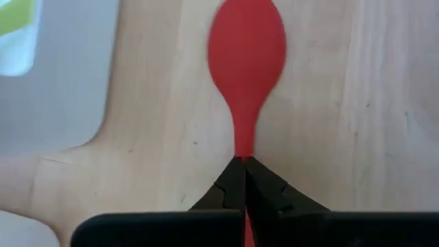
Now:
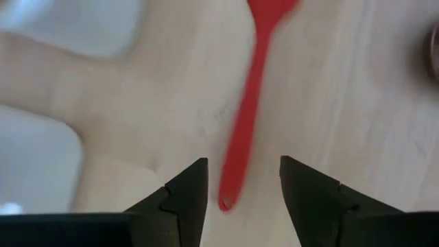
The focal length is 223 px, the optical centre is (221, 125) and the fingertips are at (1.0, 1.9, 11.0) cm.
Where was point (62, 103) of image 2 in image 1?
[40, 199]
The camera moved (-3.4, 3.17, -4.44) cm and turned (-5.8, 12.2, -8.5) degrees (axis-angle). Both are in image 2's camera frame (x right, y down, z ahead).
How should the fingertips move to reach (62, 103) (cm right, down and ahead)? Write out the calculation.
Match in image 1: (40, 199)
Lens distortion: small
Corrected for the turn = (40, 199) rotated by (5.8, -12.2, 8.5) degrees = (-60, 152)
Shift in x = -60 - 62 = -122 px
Pixels from centre = -60 - 221 = -281 px
Depth = (focal length * move right - pixels from centre * move ahead) / shift = (223 * (-3.4) - (-281) * (-4.44)) / (-122) = (-758.2 - 1247.64) / (-122) = -2005.84 / (-122) = 16.4 cm
Right of the camera ≈ -11.9 cm
Down from the camera ≈ -1.6 cm
Offset = (right, down, depth) - fingertips = (-11.9, -1.6, 16.4) - (1.0, 1.9, 11.0) = (-12.9, -3.5, 5.4) cm
Between the fingers? no
